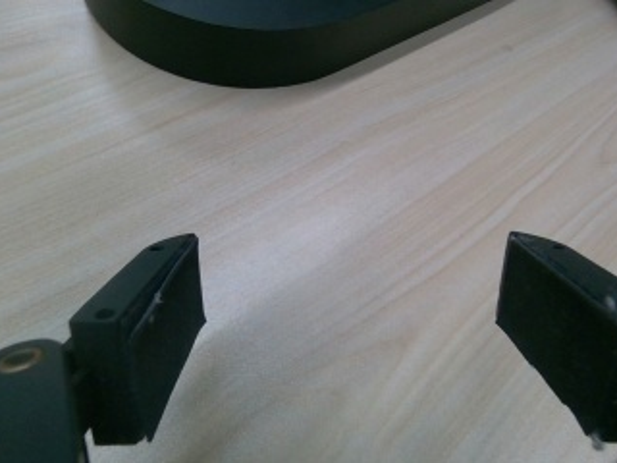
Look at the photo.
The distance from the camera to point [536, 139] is twenty centimetres.
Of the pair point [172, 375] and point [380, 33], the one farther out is point [380, 33].
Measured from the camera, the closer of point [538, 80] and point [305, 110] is point [305, 110].
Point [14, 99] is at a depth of sixteen centimetres.
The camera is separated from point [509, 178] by eighteen centimetres.
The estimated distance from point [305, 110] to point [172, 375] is thirteen centimetres.
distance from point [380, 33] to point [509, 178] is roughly nine centimetres
